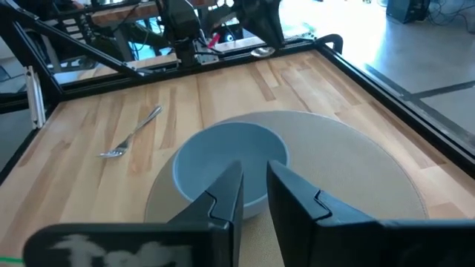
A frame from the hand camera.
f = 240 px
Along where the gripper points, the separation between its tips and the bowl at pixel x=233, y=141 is 24 centimetres.
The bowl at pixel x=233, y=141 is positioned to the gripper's left.
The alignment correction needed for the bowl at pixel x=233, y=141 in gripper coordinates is 2 centimetres to the left and 9 centimetres down.
